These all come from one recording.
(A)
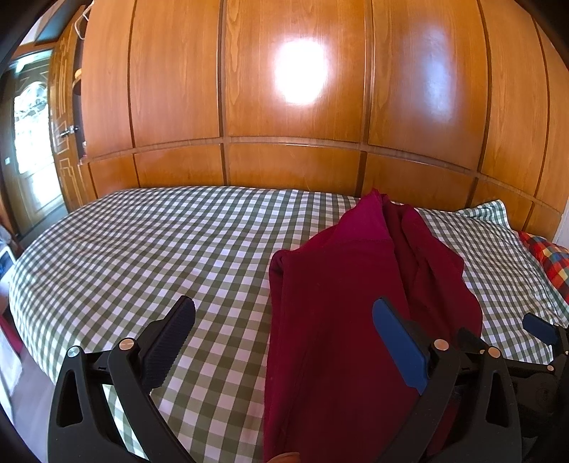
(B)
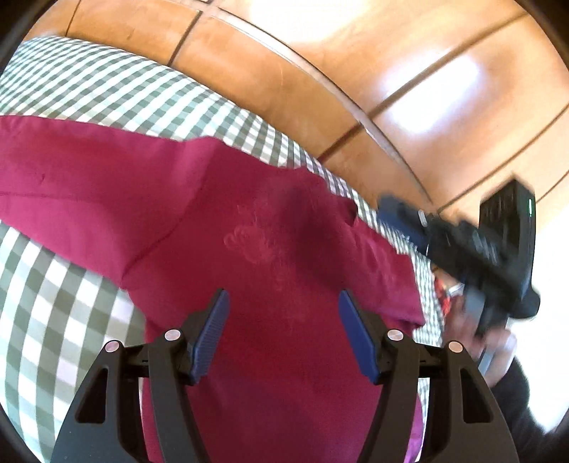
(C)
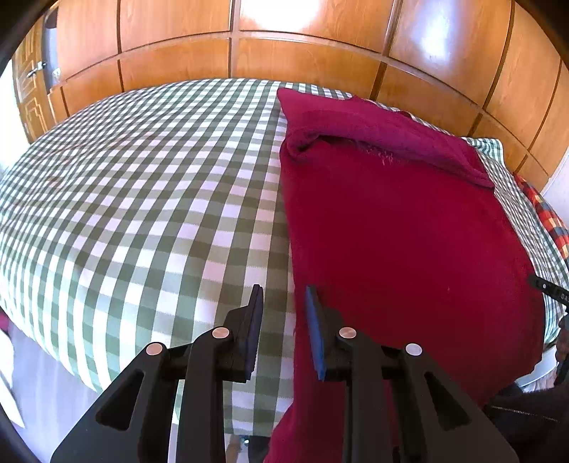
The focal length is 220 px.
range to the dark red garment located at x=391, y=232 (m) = 0.177
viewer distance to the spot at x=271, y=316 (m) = 0.133
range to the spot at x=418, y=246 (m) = 0.171
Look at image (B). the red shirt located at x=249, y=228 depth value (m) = 0.193
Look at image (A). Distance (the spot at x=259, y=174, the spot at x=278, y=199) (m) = 0.121
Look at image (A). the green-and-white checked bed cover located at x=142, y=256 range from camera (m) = 0.364
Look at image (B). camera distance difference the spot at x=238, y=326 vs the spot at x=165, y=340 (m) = 0.079
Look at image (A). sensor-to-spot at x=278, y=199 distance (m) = 0.507
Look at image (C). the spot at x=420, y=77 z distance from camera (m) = 0.368
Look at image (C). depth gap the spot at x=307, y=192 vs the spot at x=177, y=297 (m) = 0.059
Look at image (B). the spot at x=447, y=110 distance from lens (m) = 0.294
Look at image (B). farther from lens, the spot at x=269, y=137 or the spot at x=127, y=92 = spot at x=269, y=137
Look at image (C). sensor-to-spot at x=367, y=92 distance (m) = 0.442
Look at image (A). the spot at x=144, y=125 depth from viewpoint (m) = 0.539
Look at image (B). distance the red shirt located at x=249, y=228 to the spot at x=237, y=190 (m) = 0.041
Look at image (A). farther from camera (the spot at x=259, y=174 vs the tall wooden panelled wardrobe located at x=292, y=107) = spot at x=259, y=174
